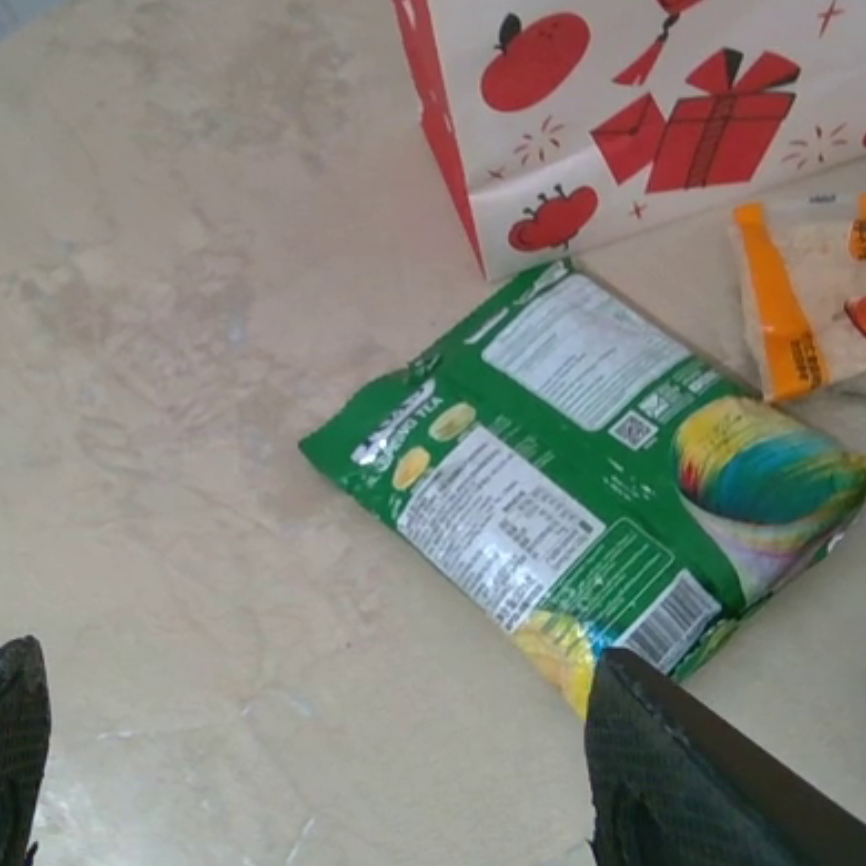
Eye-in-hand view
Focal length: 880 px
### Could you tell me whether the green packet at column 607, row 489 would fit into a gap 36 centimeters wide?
Yes

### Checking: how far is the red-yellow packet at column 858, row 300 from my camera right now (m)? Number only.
0.309

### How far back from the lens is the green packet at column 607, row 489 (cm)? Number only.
28.8

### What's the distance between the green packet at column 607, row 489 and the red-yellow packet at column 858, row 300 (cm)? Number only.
11.8

